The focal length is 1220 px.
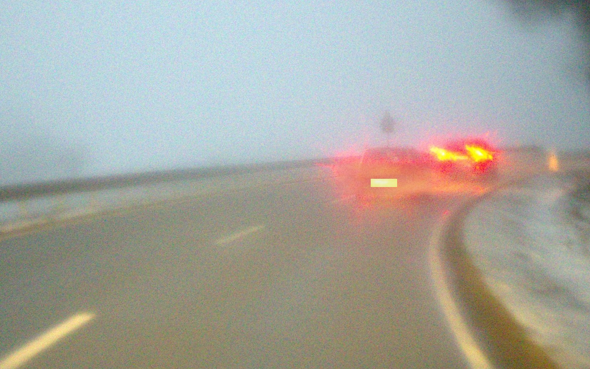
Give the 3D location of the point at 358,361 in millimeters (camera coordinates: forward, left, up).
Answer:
(8962, -465, -1285)

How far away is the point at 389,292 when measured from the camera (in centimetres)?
1301

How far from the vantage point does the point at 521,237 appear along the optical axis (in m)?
21.6

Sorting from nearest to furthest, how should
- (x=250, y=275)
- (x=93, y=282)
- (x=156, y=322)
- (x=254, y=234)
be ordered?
(x=156, y=322) → (x=93, y=282) → (x=250, y=275) → (x=254, y=234)

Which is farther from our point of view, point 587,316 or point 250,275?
point 250,275

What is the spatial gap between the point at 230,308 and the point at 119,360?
2.91 m

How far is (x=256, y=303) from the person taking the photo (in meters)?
11.8

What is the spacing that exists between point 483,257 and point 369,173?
14026mm

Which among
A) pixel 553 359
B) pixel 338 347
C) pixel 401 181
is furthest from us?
pixel 401 181

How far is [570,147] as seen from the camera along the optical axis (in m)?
50.4

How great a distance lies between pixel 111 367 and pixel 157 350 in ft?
2.58

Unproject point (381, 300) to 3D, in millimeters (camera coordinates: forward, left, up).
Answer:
(12237, -871, -1150)

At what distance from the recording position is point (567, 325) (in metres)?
10.6

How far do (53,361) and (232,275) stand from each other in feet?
19.1

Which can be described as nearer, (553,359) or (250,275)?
(553,359)

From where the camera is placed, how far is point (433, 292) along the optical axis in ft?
42.3

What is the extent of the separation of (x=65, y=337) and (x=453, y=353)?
303cm

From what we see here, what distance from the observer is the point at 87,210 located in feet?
79.3

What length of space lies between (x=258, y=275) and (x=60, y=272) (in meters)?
2.32

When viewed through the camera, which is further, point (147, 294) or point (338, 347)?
point (147, 294)

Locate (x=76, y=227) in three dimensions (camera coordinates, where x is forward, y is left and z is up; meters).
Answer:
(21.64, 3.88, -0.75)

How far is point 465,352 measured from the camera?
939cm

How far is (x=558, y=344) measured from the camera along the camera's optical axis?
9.29m
